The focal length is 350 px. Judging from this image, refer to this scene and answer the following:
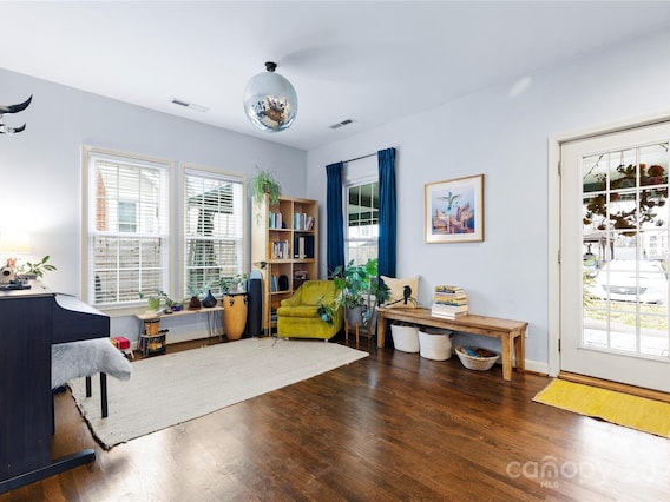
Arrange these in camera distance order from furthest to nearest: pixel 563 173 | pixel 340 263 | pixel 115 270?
pixel 340 263, pixel 115 270, pixel 563 173

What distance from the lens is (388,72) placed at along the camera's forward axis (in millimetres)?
3262

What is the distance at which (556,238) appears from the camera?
3.12 m

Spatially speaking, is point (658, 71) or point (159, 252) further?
point (159, 252)

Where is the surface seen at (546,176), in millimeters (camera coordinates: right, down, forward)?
(1956, -692, 3178)

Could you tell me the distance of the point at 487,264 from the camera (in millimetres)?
3583

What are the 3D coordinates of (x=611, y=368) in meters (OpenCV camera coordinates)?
(2.32, 0.99, 2.88)

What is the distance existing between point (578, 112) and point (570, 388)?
92.9 inches

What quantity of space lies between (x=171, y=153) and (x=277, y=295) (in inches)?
91.2

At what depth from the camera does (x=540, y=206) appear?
126 inches

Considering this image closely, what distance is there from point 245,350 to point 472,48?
148 inches

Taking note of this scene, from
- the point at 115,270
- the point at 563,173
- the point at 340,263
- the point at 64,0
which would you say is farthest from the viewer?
the point at 340,263

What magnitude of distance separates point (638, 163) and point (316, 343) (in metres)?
3.61

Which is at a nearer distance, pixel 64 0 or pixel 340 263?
pixel 64 0

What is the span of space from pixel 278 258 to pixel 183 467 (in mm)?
3269

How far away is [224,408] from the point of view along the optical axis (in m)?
2.54

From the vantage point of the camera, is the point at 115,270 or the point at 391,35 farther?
the point at 115,270

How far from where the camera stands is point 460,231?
380 centimetres

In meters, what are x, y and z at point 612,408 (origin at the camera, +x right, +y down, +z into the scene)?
(2.00, 1.13, 2.47)

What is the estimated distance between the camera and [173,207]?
14.2 feet

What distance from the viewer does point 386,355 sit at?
3.83m

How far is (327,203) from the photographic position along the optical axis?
5.23m

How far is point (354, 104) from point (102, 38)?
2.39m
